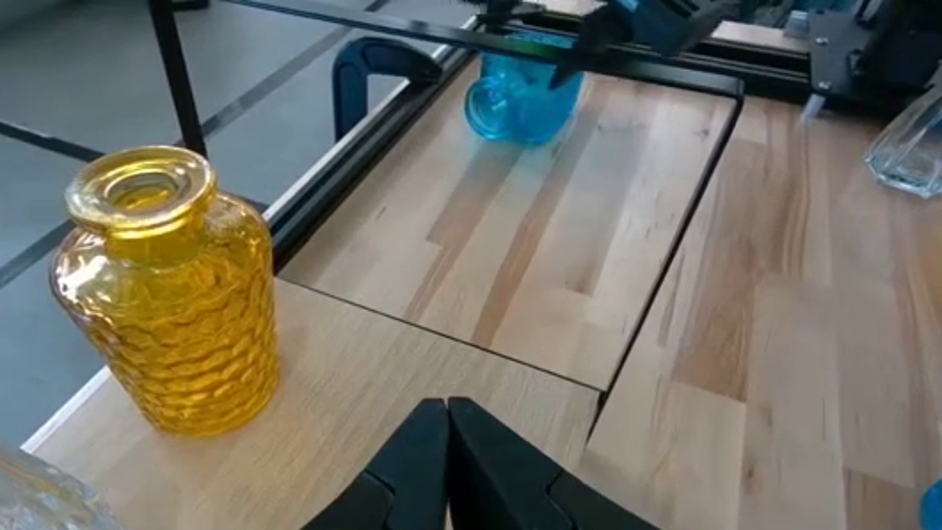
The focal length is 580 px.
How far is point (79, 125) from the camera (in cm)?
224.1
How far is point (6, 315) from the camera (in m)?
1.534
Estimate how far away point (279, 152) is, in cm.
210.2
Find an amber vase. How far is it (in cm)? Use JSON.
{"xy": [173, 312], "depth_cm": 18.3}
